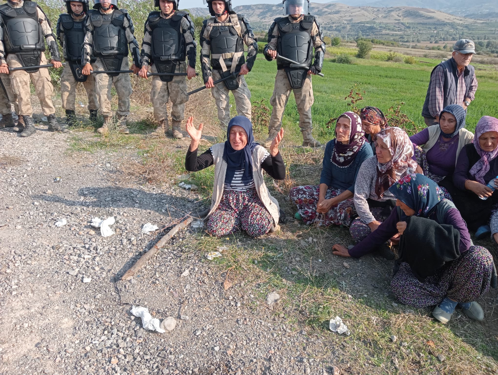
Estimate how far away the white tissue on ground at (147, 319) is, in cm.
249.8
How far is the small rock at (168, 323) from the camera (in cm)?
246.7
